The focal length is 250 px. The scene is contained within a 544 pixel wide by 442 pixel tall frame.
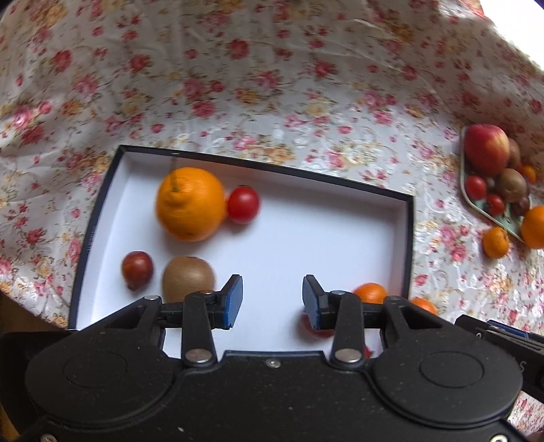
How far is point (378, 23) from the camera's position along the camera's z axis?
230 millimetres

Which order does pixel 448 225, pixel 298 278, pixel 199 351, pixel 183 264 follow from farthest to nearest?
pixel 448 225 → pixel 298 278 → pixel 183 264 → pixel 199 351

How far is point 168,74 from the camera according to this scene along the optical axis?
0.820 ft

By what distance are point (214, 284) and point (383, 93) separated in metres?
0.323

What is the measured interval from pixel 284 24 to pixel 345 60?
0.305ft

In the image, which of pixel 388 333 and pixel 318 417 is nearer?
pixel 318 417

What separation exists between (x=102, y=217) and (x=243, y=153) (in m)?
0.180

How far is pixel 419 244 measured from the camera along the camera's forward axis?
0.257m

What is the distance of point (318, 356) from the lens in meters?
0.060

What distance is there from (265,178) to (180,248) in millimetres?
114

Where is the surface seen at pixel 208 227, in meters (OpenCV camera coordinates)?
(-0.058, 0.006, 0.219)

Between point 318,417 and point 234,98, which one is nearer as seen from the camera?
point 318,417

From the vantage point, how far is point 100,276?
9.32 inches

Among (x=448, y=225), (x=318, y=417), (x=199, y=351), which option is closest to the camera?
(x=318, y=417)

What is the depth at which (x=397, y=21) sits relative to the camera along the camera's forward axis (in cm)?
22.4

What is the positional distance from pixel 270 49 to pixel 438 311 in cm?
36.5

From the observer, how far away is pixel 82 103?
0.692 ft

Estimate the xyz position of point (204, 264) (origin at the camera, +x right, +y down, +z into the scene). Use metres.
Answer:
(-0.061, 0.037, 0.215)

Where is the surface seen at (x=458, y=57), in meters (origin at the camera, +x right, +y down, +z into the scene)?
(0.262, -0.233, 0.229)

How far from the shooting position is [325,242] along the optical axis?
25.3cm

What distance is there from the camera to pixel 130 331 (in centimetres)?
6.5

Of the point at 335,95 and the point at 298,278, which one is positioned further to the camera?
the point at 335,95
